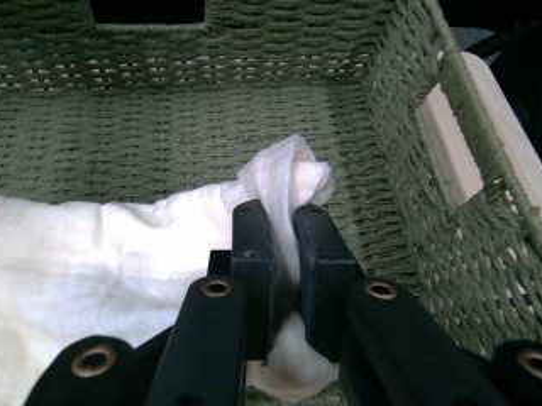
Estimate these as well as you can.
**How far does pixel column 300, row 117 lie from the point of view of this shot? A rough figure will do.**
It's roughly 13 inches from the lens.

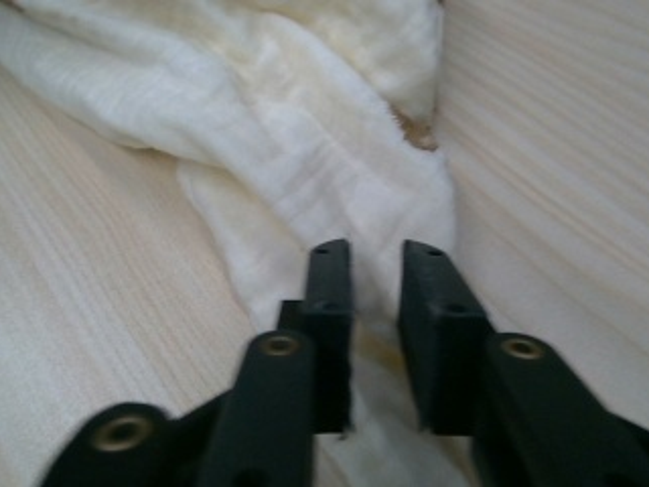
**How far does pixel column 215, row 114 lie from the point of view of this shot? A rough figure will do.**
It's roughly 6 inches from the lens.

